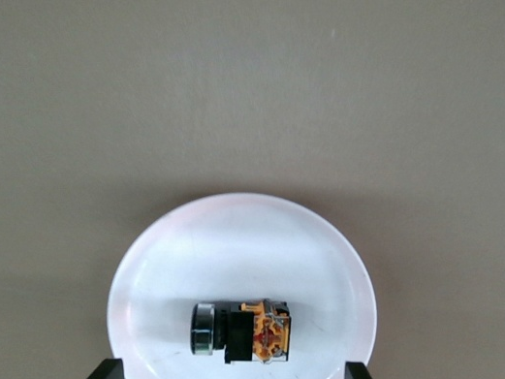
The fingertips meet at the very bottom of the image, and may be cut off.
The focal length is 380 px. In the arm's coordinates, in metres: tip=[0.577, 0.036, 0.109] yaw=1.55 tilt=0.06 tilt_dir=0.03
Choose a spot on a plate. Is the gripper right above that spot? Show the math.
Plate: pixel (226, 246)
Spot straight below the gripper: (245, 291)
Gap right in the picture ≈ -0.013 m
Gap up in the picture ≈ 0.034 m
Picture right, in the arm's axes = (cos(yaw), sin(yaw)) = (cos(1.55), sin(1.55)) = (0.021, 1.000)
Picture up, in the arm's axes = (-sin(yaw), cos(yaw)) = (-1.000, 0.021)
Move = gap right × picture right + gap up × picture up = -0.013 × (0.021, 1.000) + 0.034 × (-1.000, 0.021) = (-0.034, -0.012) m
Goal = tip + move = (0.577, 0.036) + (-0.034, -0.012) = (0.543, 0.024) m
Distance to move = √((-0.034)² + (-0.012)²) = 0.036 m
Lined up (within 0.02 m)? 0.036 ≥ 0.02, so no
